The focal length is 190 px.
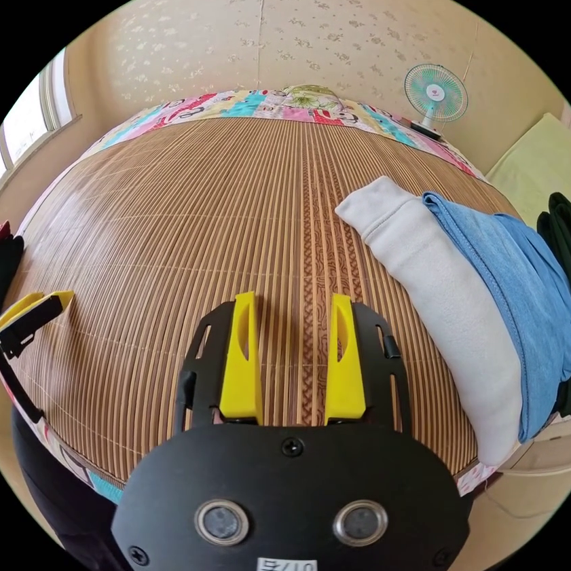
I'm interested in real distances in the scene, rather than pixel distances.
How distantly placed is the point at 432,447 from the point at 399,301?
0.14 metres

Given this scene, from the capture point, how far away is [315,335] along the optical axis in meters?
0.14

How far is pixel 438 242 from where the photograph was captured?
0.419 feet

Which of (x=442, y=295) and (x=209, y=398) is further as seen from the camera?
(x=442, y=295)

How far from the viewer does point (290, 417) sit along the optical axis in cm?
11.2

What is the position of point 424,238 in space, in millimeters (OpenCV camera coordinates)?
(117, -42, 133)

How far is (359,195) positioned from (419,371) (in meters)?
0.18

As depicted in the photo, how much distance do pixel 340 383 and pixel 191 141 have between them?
505mm

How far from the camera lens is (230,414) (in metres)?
0.06

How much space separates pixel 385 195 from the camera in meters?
0.17

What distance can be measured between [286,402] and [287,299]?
81 mm

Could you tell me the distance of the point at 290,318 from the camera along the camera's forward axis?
0.489 feet

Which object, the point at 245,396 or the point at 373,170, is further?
the point at 373,170

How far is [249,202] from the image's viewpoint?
22.0cm

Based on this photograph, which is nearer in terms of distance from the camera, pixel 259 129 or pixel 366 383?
pixel 366 383

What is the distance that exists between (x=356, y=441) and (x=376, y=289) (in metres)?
0.15

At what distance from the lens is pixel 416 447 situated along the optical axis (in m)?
0.04

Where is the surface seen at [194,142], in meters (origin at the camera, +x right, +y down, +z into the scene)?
(-0.198, -0.313, 0.325)

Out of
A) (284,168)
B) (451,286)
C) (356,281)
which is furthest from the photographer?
(284,168)

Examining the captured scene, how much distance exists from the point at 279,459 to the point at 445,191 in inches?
20.77

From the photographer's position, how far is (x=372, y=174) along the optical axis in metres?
0.29

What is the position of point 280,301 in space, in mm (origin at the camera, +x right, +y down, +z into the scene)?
(-5, 13, 156)

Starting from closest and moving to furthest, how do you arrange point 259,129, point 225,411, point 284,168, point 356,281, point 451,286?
point 225,411
point 451,286
point 356,281
point 284,168
point 259,129
